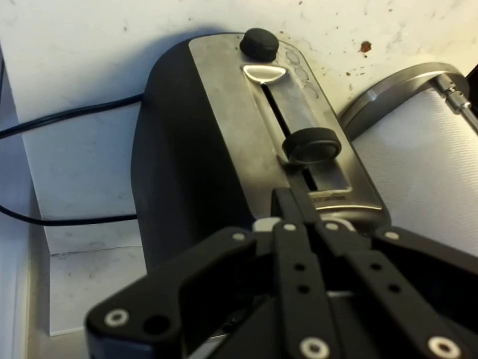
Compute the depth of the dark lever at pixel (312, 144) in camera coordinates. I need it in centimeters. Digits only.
20.9
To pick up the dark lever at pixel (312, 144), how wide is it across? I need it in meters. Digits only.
0.022
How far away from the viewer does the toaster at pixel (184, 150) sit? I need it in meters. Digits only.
0.240
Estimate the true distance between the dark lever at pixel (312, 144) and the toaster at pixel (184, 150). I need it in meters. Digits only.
0.083
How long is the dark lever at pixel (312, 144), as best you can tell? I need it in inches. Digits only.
1.3
